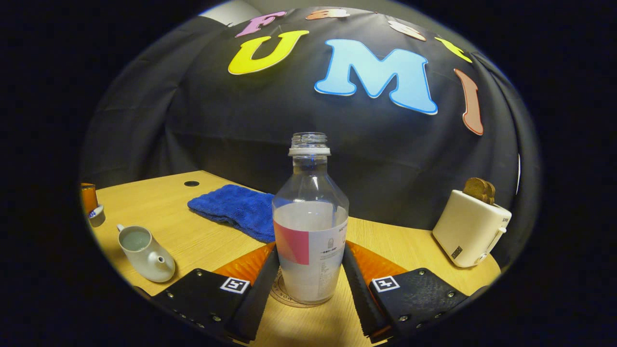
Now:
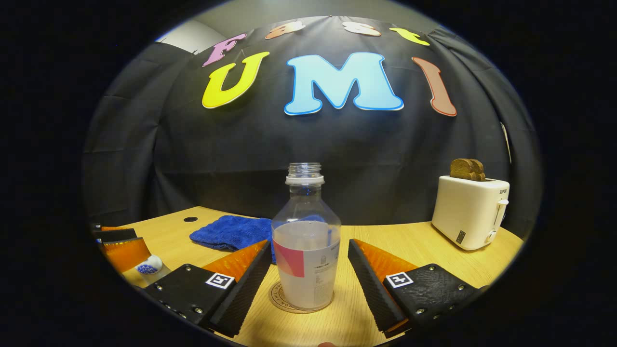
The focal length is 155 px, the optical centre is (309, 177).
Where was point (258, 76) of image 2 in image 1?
[293, 51]
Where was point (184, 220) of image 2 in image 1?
[185, 183]
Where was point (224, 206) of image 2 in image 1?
[230, 174]
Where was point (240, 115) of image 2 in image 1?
[267, 85]
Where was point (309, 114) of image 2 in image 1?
[340, 96]
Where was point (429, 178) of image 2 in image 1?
[442, 189]
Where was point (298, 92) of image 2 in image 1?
[332, 72]
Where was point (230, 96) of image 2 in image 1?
[259, 65]
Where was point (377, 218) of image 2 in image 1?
[382, 215]
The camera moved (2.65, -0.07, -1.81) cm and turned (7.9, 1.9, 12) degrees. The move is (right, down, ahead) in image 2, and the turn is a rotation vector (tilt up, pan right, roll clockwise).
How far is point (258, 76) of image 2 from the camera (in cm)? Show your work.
Same point in image 1: (293, 51)
Lens distortion: too large to triangulate
Depth: about 44.4 cm
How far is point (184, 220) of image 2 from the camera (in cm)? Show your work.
Same point in image 1: (185, 183)
Lens distortion: too large to triangulate
Depth: about 39.6 cm
